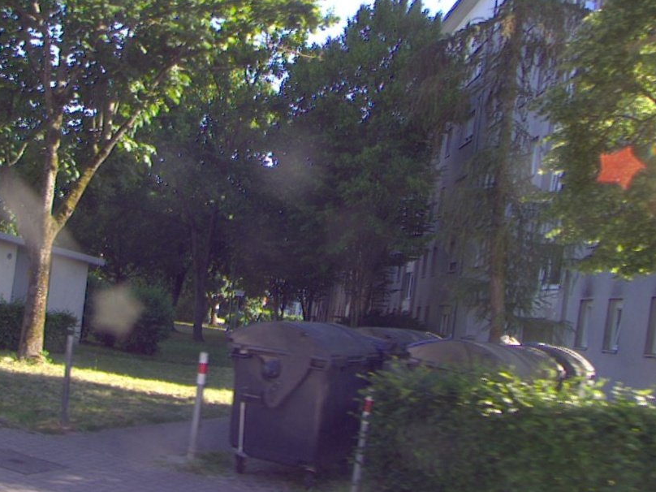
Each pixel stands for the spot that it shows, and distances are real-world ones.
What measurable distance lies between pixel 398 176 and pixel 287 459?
72.5 feet

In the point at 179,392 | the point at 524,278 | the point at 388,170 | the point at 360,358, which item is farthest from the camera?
the point at 388,170

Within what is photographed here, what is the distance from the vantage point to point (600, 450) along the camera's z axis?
5.82 meters

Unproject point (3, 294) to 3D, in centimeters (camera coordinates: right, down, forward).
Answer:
(-791, 109, 1861)

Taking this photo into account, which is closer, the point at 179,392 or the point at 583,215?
the point at 583,215

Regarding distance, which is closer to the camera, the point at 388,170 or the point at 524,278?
the point at 524,278

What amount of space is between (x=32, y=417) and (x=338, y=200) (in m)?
23.6

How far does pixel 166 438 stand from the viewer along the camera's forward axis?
8667 millimetres

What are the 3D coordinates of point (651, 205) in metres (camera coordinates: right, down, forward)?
(3.26, -0.37, 8.88)

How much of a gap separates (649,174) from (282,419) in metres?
5.89

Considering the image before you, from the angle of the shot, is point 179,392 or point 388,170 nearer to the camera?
point 179,392

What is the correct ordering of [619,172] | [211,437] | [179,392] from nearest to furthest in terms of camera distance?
[211,437] → [619,172] → [179,392]

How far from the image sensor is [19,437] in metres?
7.49

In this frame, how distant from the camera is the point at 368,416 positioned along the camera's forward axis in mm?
6556

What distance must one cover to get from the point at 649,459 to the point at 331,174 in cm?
2442

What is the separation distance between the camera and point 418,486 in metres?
6.29

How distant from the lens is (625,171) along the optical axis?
10.8 meters

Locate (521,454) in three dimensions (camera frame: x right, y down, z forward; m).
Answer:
(1.38, 1.46, 6.00)

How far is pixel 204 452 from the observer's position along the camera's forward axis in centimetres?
779

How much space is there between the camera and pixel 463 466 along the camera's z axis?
615cm

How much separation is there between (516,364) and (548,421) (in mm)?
1554

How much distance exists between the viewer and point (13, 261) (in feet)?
61.8

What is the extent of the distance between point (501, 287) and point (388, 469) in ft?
34.7
